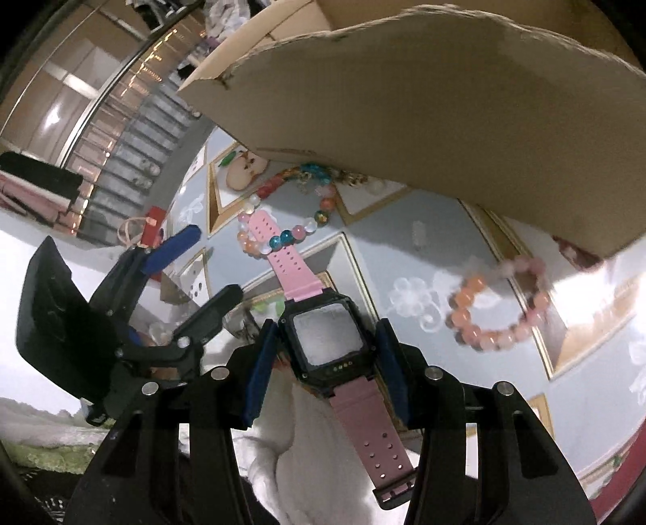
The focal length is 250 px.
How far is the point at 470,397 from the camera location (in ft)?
0.199

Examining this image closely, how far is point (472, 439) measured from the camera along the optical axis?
88 mm

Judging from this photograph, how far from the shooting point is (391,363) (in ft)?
0.274

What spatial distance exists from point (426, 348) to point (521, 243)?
0.252 ft

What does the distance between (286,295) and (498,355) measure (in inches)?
4.49

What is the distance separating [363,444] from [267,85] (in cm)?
16.5

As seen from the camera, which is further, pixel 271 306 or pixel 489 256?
pixel 271 306

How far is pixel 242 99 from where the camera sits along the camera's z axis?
116 mm

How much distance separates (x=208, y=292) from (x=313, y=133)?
0.540ft

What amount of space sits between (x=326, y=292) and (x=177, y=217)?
0.276 metres

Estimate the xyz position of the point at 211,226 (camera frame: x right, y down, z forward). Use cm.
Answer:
(-12.1, -4.1, 23.5)

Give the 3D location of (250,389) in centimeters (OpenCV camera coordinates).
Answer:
(-2.4, 3.8, 6.6)

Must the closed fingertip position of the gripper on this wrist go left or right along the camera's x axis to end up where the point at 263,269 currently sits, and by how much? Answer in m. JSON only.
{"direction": "left", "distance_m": 0.050}

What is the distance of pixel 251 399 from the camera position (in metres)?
0.064

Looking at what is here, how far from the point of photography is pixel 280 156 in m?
0.194

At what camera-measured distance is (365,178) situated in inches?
6.30

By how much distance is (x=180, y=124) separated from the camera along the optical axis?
179.2 cm

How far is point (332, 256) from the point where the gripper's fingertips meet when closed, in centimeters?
5.0

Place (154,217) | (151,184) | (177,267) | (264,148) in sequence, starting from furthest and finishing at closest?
1. (151,184)
2. (154,217)
3. (177,267)
4. (264,148)

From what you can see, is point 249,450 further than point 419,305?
Yes

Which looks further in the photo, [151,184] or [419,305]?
[151,184]

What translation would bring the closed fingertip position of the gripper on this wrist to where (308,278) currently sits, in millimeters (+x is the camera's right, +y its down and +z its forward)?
(-12, -30, 0)

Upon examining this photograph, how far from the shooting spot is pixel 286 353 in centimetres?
11.0

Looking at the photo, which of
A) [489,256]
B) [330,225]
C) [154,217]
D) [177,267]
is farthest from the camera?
[154,217]

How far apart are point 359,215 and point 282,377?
0.396 ft

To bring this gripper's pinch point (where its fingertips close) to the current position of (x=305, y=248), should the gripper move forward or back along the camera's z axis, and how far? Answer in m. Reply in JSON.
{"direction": "forward", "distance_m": 0.039}

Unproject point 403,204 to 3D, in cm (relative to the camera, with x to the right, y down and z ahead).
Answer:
(4.5, -3.7, 14.3)
